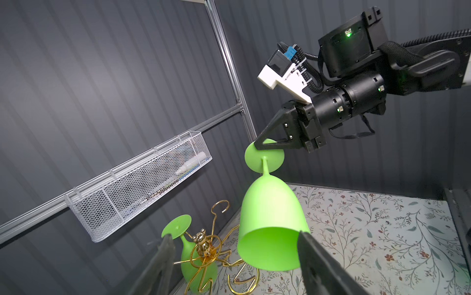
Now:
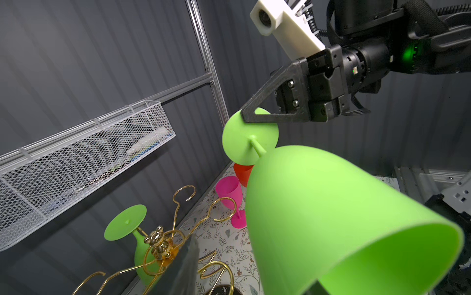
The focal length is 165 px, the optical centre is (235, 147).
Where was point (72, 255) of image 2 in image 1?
[133, 256]
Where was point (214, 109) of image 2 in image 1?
[245, 134]
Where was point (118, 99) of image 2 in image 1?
[170, 131]
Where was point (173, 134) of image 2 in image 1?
[210, 158]
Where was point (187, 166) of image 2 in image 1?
[221, 185]
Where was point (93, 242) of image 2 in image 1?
[147, 247]
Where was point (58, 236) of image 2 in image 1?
[125, 238]
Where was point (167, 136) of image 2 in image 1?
[205, 159]
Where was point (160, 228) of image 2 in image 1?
[203, 230]
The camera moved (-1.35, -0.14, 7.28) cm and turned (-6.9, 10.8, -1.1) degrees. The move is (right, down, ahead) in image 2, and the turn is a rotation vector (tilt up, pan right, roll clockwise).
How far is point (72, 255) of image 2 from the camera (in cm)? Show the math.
Match in image 1: (133, 256)
Lens distortion: small, but non-square pixels can throw off triangulation
Depth by eye ≈ 43.7 cm
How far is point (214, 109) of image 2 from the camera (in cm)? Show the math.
Match in image 1: (245, 134)
Lens distortion: small
Corrected for the turn = (245, 134) rotated by (6.9, -10.8, 1.1) degrees = (214, 113)
Shift in y = 113 - 109 = 4 px, too small to triangulate
Depth by eye ≈ 87.9 cm
